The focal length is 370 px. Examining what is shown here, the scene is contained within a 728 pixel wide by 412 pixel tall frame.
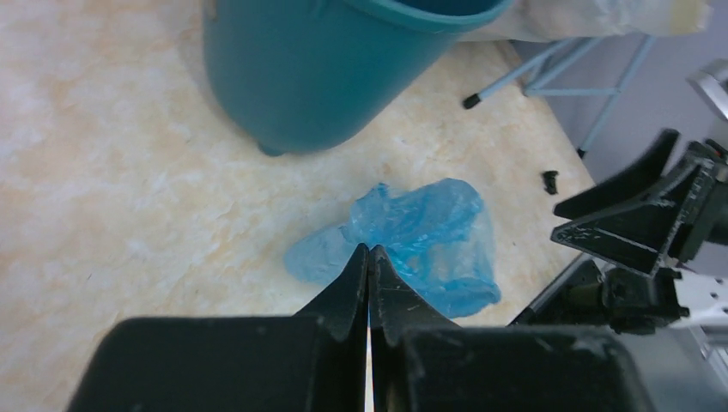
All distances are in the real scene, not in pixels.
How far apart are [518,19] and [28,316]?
0.612 m

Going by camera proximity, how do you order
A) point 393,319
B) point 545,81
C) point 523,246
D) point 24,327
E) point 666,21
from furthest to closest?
point 545,81, point 523,246, point 666,21, point 24,327, point 393,319

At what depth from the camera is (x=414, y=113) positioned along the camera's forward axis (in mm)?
571

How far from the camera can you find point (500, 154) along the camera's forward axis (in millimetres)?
630

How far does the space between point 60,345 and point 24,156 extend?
176mm

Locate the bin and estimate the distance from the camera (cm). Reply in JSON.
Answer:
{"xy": [317, 77], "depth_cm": 28.6}

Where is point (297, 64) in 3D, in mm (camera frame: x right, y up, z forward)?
(-54, 106, 277)

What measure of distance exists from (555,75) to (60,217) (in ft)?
2.461

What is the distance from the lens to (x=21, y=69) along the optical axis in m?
0.360

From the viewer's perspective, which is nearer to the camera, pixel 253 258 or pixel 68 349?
pixel 68 349

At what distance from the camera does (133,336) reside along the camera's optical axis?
0.033 metres

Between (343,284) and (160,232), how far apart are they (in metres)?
0.336

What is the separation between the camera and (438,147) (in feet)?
1.877

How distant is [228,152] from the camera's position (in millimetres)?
425

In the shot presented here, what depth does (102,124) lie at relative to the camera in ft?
1.235

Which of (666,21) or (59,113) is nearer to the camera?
(59,113)

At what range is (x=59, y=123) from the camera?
0.360 meters

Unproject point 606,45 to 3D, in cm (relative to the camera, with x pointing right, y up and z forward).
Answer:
(41.7, 28.4, 64.7)
